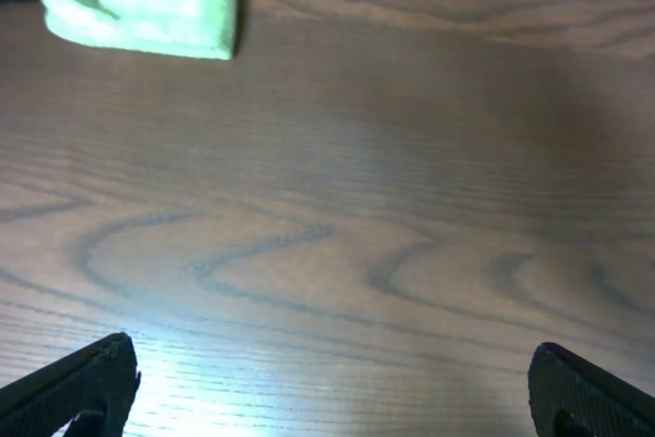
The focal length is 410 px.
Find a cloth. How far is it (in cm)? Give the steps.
Position in the image: (171, 26)
Edge pixels: (49, 29), (234, 29)
Apparent size = 234 − 49 = 185 px
True size ≈ 15.6 cm
Distance = focal length × true size / apparent size = 410 × 15.6 / 185 = 34.6 cm
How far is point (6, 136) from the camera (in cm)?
32.9
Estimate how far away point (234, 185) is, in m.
0.33
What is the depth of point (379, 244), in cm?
32.1
